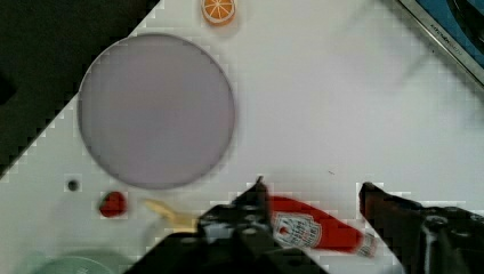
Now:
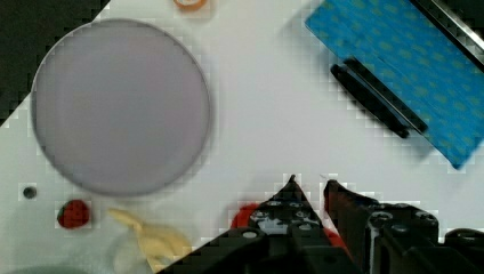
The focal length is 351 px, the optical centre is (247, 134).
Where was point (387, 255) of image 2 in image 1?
on the gripper
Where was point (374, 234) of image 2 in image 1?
on the gripper
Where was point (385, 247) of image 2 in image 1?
on the gripper
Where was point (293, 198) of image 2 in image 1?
on the gripper
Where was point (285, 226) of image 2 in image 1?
on the gripper
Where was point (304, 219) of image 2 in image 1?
on the gripper
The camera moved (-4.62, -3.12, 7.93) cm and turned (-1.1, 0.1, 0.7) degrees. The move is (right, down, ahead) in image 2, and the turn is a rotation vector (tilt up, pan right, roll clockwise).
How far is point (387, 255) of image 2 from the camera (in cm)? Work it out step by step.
Same point in image 1: it moves with the camera, so can't triangulate
Depth by eye ≈ 11.4 cm
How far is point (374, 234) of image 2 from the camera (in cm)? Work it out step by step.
Same point in image 1: it moves with the camera, so can't triangulate
Depth by eye ≈ 12.1 cm
